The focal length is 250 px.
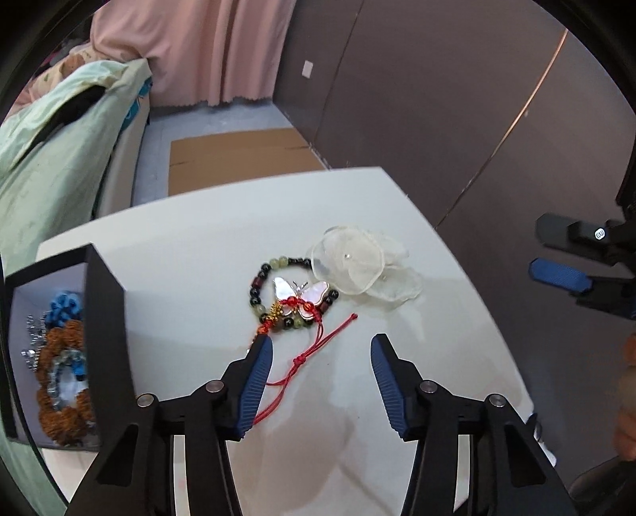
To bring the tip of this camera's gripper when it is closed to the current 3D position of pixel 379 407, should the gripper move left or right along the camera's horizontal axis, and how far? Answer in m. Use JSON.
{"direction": "right", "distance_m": 0.042}

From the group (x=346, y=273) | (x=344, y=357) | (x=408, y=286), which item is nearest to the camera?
(x=344, y=357)

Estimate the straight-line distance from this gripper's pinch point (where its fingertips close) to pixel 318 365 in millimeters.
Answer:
37

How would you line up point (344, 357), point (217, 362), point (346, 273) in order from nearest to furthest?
point (217, 362)
point (344, 357)
point (346, 273)

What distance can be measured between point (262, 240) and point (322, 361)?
109mm

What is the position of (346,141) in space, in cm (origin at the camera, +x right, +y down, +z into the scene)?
(10.7, -53.4, 86.5)

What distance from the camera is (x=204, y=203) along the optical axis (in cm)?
20.5

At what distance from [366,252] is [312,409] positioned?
12.1 centimetres

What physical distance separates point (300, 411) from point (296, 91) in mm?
1436

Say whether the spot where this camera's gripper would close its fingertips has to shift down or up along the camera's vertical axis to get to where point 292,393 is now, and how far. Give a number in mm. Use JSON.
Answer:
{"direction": "down", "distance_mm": 40}

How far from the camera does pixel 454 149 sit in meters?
0.496

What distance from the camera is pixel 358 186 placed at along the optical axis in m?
0.267

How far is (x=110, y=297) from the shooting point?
0.115 m

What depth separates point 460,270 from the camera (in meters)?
0.237

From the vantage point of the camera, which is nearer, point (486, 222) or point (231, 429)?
point (231, 429)

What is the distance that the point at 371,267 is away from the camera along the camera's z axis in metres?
0.182

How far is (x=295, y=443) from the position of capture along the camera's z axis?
126mm

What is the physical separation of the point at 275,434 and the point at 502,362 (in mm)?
222

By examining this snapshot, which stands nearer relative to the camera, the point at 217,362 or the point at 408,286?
the point at 217,362

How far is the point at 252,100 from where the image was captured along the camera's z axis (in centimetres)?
133.3

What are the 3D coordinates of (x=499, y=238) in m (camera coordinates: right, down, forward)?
(0.426, -0.089, 0.464)

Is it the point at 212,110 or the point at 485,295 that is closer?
the point at 485,295

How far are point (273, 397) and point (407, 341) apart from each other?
0.363 ft

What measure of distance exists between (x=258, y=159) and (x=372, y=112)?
0.526m

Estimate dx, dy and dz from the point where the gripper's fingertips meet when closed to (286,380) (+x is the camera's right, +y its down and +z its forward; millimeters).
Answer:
(-21, 32, 15)

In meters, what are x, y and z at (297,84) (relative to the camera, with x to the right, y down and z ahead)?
(-0.119, -1.041, 1.022)

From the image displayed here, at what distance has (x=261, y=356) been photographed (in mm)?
99
